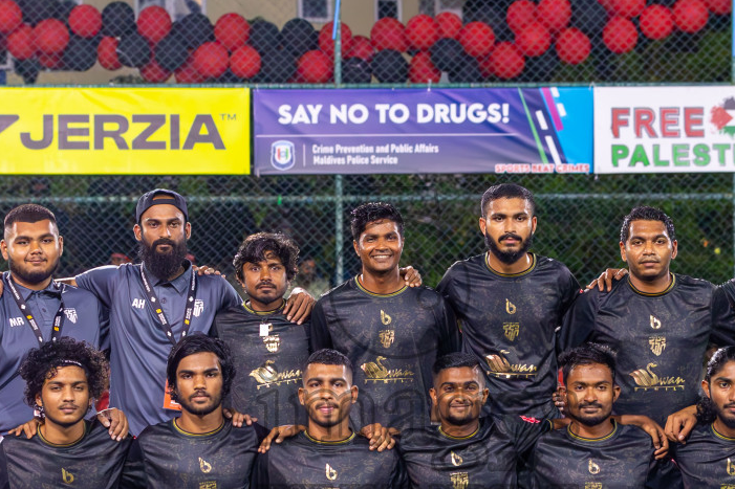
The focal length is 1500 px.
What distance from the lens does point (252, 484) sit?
5827 mm

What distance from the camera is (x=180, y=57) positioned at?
44.5 feet

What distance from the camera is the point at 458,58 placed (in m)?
13.2

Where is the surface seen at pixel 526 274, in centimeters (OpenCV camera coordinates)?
(68, 13, 639)

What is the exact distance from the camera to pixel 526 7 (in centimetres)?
1301

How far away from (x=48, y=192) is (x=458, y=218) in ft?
11.3

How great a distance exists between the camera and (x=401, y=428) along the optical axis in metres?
6.11

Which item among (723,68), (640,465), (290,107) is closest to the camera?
(640,465)

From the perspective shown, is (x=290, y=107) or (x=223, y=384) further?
(x=290, y=107)

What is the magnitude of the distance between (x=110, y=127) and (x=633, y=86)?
3.86 meters

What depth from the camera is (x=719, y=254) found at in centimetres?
1239

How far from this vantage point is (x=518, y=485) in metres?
5.94

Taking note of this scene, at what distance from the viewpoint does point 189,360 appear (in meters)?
5.77

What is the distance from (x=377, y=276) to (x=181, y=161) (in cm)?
513

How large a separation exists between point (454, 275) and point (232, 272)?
680cm

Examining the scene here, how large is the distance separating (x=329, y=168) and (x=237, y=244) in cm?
166

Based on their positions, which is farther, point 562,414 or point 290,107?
point 290,107

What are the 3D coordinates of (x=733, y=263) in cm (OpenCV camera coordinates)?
(298, 15, 1216)

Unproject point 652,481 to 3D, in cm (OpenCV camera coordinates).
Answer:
(114, 95, 593)

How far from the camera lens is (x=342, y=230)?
11437 mm

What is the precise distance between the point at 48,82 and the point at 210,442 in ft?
47.1

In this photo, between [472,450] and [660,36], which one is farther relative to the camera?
[660,36]

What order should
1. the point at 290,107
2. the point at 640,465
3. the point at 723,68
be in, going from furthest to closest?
the point at 723,68 → the point at 290,107 → the point at 640,465
